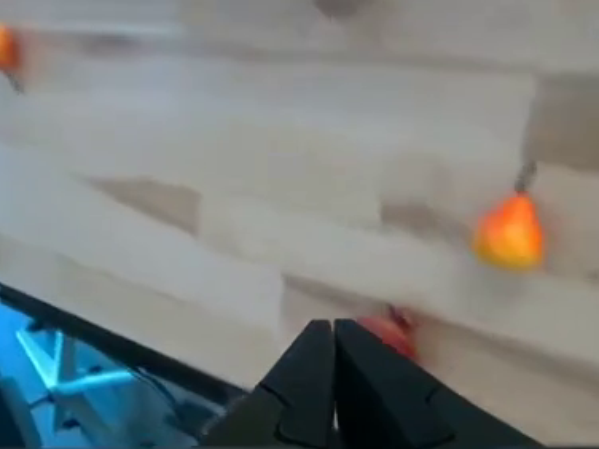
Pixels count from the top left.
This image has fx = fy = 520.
Point 270,284 appears at a camera distance of 32.9 cm.
The depth of point 301,218 is 30.8 cm.
Out of point 140,19 and point 424,355, the one further from the camera is point 140,19.
The camera sees point 284,432 at a depth of 6.0 cm.
The nearer to the camera, of point 548,161 and point 145,2, is point 548,161.
The 3D distance between point 301,218 and point 140,19 comes to 16.9 cm.
